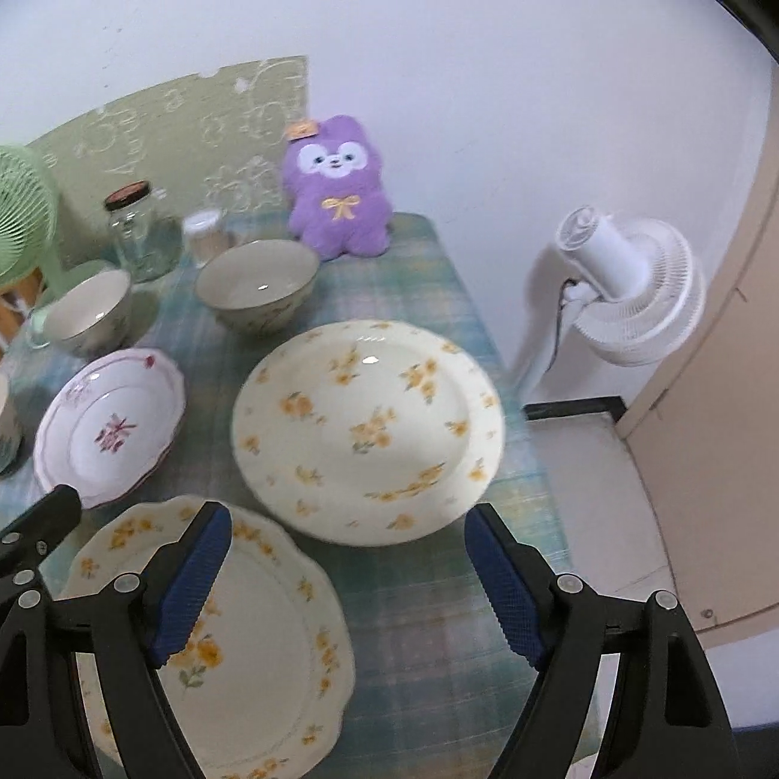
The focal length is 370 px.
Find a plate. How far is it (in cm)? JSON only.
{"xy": [367, 431], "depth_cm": 29.9}
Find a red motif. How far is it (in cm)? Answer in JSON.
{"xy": [114, 431], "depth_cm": 30.5}
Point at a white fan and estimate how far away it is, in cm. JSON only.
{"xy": [637, 301], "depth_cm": 44.0}
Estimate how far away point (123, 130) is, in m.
0.364
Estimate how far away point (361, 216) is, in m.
0.420
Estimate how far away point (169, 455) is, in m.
0.295
